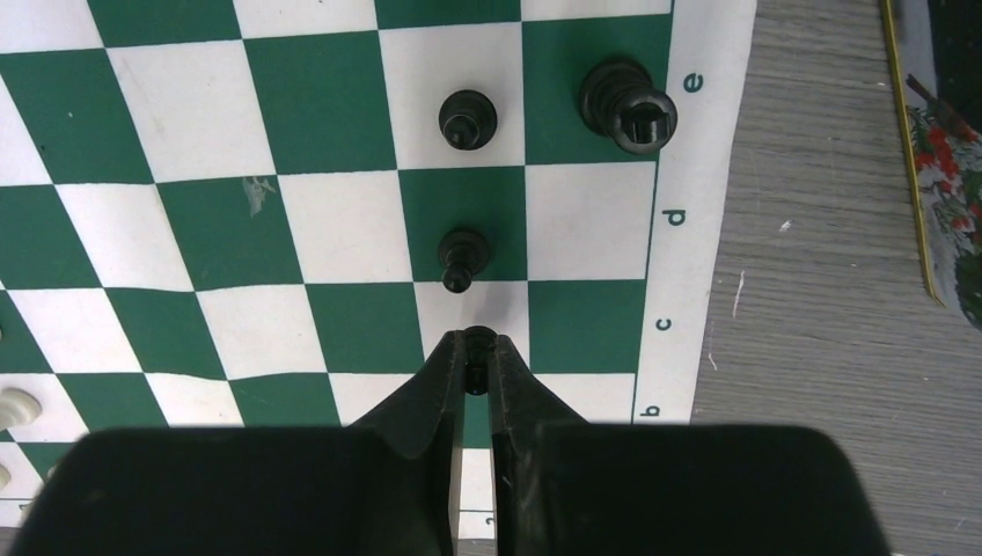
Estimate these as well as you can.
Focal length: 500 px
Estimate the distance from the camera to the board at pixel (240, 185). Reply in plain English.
6.0 in from the camera.
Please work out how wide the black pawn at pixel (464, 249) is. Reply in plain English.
It measures about 0.6 in.
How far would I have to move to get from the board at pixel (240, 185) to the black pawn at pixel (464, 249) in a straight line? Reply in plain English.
It comes to 2.8 in.
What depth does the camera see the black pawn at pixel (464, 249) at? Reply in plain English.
It's about 5.9 in away.
